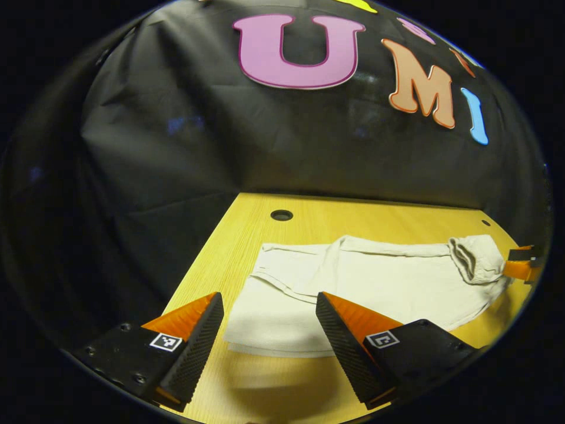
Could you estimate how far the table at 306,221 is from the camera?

The picture puts the table at 306,221 at a depth of 16.8 inches.

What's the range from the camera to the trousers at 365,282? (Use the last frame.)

The depth at the trousers at 365,282 is 9.6 inches.

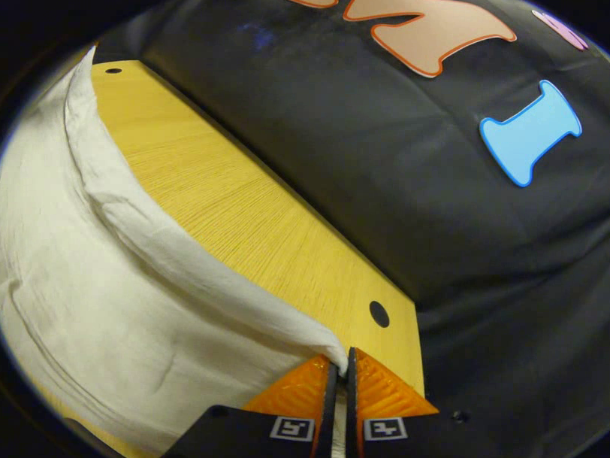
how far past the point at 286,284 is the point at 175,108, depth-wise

The depth of the point at 175,108 exceeds that of the point at 286,284 by 2.4 inches.

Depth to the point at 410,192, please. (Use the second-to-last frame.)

The depth at the point at 410,192 is 19.6 inches.

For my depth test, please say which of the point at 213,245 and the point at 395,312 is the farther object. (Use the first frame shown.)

Of the point at 213,245 and the point at 395,312, the camera is farther from the point at 213,245.

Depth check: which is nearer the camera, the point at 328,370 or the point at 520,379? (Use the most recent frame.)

Of the point at 328,370 and the point at 520,379, nearest the camera position is the point at 328,370.

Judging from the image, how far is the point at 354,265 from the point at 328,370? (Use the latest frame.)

In the real scene, the point at 354,265 and the point at 328,370 are separated by 13.4 inches, point to point.

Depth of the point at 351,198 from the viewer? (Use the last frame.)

The estimated depth of the point at 351,198 from the camera is 15.7 inches.

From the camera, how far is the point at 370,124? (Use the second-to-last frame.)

Measured from the camera, the point at 370,124 is 15.2 inches away.

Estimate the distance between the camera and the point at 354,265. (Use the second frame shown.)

Along the camera's viewing axis, the point at 354,265 is 17.0 inches out.

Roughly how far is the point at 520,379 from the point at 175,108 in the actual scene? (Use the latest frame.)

The distance of the point at 520,379 from the point at 175,108 is about 42.7 inches.

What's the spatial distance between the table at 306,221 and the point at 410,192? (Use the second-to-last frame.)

Between the table at 306,221 and the point at 410,192, the distance is 14.7 inches.

